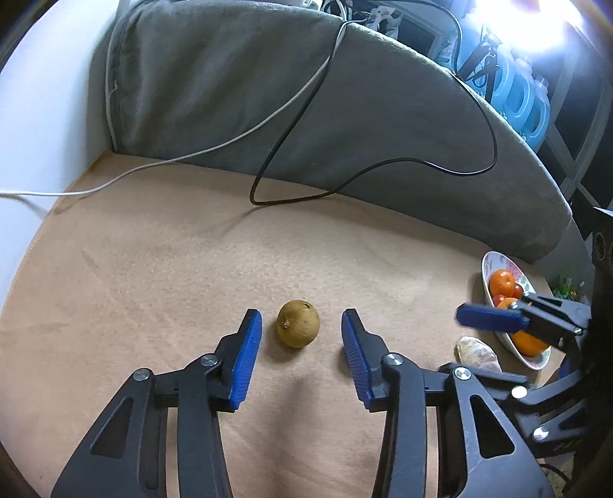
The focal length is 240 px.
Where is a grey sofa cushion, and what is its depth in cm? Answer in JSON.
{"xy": [196, 71], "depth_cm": 15.5}
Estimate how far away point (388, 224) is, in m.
0.257
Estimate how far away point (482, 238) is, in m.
0.320
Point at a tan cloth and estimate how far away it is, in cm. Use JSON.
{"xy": [137, 274], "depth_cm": 13.4}
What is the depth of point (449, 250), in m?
0.267
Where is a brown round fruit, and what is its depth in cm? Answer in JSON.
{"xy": [299, 318], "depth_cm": 13.0}
